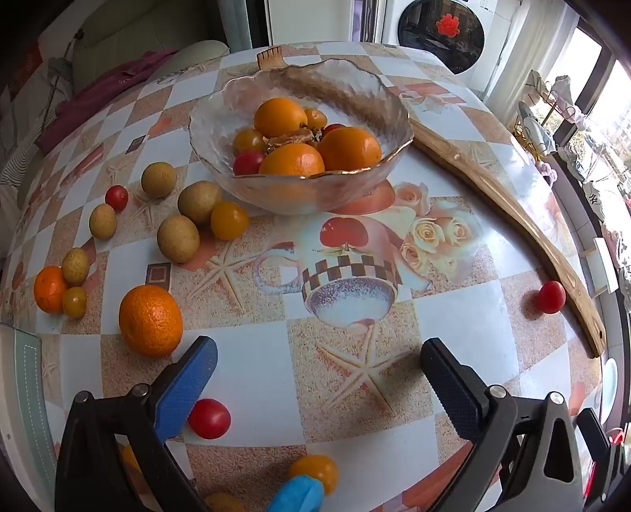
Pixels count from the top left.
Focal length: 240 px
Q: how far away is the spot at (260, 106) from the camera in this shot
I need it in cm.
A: About 13.2 centimetres
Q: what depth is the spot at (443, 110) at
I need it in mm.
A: About 182 millimetres
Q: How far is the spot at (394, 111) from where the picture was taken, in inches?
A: About 4.7 inches
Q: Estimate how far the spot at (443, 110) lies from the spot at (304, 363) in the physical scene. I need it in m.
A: About 0.256 metres
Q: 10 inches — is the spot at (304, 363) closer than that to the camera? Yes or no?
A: Yes
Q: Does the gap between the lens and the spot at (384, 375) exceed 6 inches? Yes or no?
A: No
